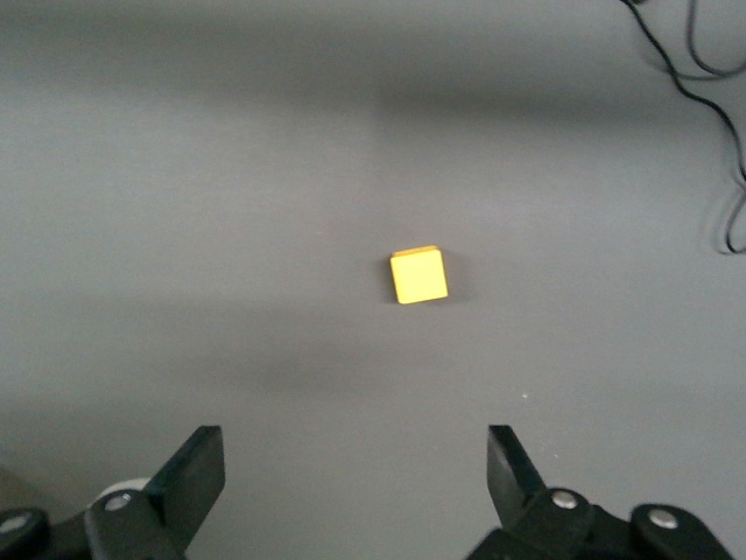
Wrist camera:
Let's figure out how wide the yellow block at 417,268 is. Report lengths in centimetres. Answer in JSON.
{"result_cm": 5.1}
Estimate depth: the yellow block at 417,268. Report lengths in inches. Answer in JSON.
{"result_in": 18.6}
